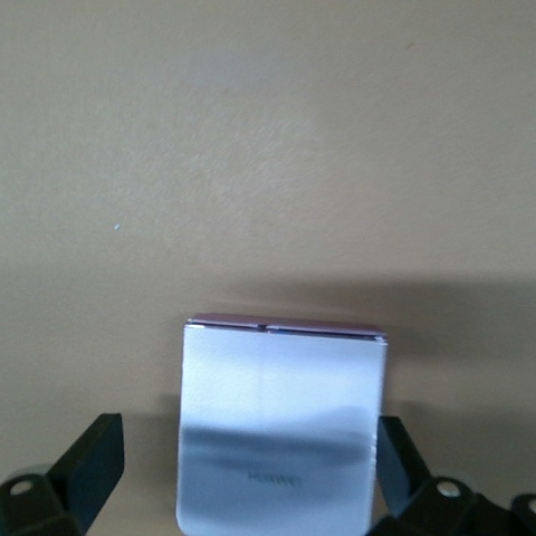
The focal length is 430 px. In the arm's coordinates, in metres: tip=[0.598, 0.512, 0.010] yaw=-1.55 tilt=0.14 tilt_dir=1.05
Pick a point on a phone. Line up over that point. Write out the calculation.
Phone: pixel (281, 423)
Where the gripper would land: (254, 427)
Offset right in the image ≈ 0.011 m
Offset up in the image ≈ 0.004 m
Image right, in the arm's axes = (cos(yaw), sin(yaw)) = (cos(-1.55), sin(-1.55)) = (0.021, -1.000)
Image up, in the arm's axes = (-sin(yaw), cos(yaw)) = (1.000, 0.021)
Move = offset right × image right + offset up × image up = 0.011 × (0.021, -1.000) + 0.004 × (1.000, 0.021) = (0.004, -0.011) m
Goal = tip + move = (0.598, 0.512) + (0.004, -0.011) = (0.602, 0.501) m
Length of the move = √(0.004² + (-0.011)²) = 0.012 m
Lined up already (within 0.02 m)? 0.012 < 0.02, so yes
